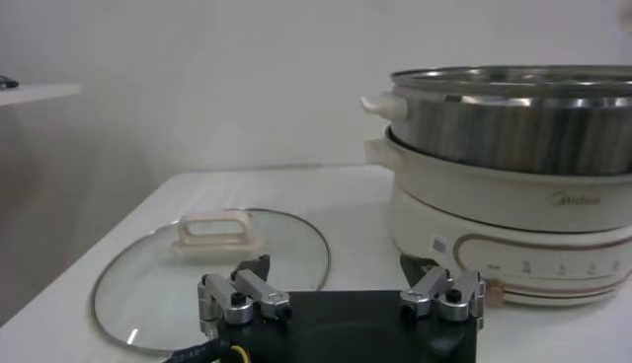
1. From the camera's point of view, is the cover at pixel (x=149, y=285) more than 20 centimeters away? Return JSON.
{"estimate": true}
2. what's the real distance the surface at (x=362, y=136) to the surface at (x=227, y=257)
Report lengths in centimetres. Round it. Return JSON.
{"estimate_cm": 43}
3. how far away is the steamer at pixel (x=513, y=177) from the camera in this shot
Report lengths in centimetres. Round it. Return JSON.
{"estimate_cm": 27}
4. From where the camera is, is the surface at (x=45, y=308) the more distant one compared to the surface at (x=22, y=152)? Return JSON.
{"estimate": false}
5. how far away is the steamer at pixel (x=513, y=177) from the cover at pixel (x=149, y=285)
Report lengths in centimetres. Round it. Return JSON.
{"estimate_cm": 40}
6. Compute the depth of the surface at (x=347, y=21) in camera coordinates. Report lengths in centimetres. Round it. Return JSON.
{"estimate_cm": 64}
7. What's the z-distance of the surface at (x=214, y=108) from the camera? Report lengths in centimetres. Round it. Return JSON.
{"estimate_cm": 70}
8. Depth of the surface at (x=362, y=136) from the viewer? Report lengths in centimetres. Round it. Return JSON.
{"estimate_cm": 73}
